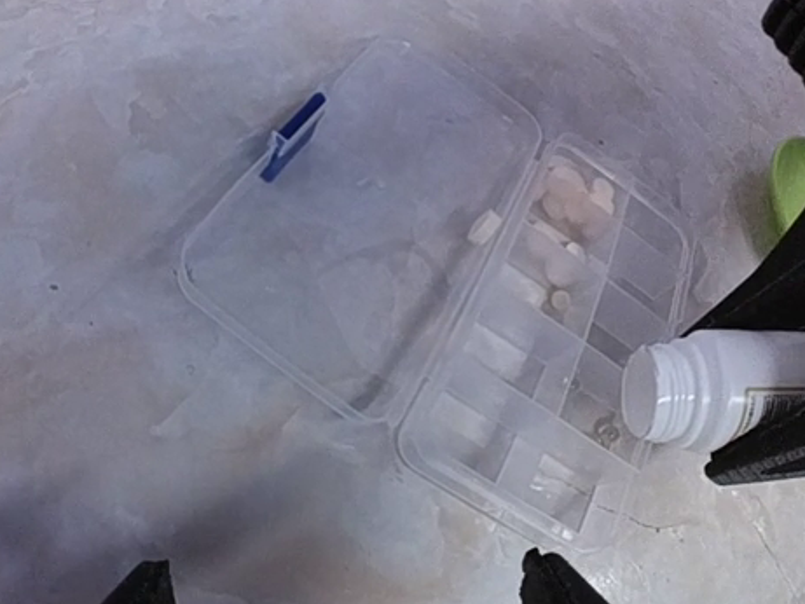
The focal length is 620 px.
From the camera's view, which side of the blue latch faces away from the white bottle at (x=699, y=391), left or right, so a sideways reach there won't hit the white bottle at (x=699, y=391)? Answer in JSON. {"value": "left"}
Pulling the white bottle at (x=699, y=391) toward the side edge of the photo it's closest to: right or left? Answer in JSON. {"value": "right"}
In OpenGL-style texture coordinates with v = 0 at the bottom of the image, which has the greater v, the white bottle at (x=699, y=391) or the blue latch? Answer in JSON. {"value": "the blue latch"}
